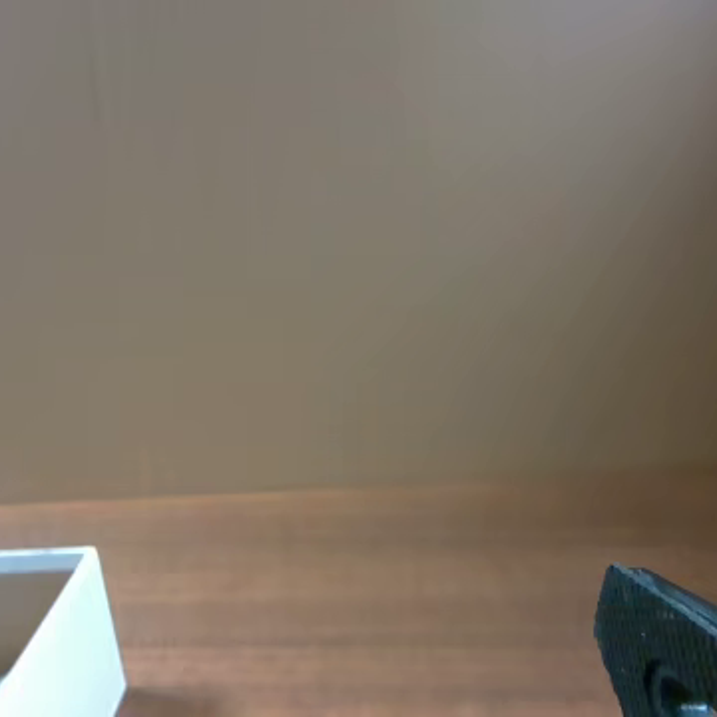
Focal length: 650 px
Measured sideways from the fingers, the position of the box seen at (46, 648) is 4.9in left.
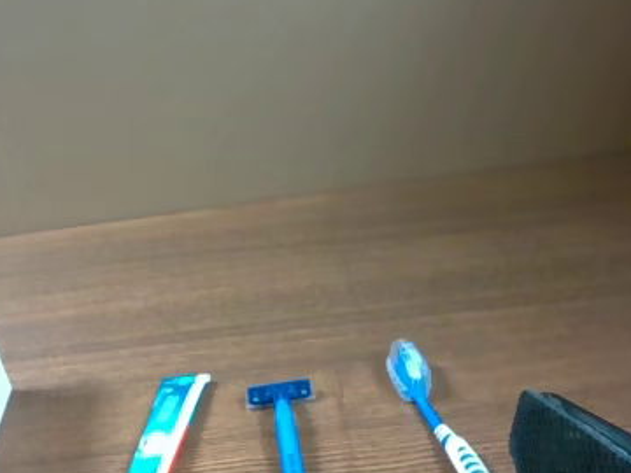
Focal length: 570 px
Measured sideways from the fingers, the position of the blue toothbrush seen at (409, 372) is 3.6in right.
